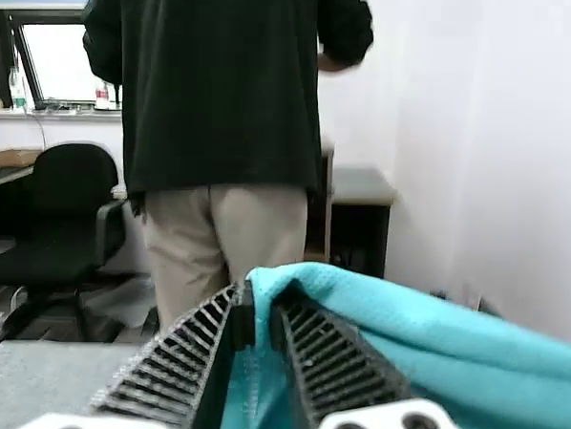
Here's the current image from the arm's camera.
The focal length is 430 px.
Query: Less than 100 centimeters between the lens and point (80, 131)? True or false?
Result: False.
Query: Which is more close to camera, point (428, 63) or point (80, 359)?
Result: It looks like point (80, 359) is nearer.
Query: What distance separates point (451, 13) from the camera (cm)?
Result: 123.5 centimeters or so.
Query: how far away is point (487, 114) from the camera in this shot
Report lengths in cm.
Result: Point (487, 114) sits about 116.3 centimeters away.
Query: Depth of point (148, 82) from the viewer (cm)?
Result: 64.0 centimeters, roughly.
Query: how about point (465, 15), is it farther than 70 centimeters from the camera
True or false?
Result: True.
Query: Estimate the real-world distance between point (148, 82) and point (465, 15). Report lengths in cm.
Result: Estimated: 93.5 centimeters.
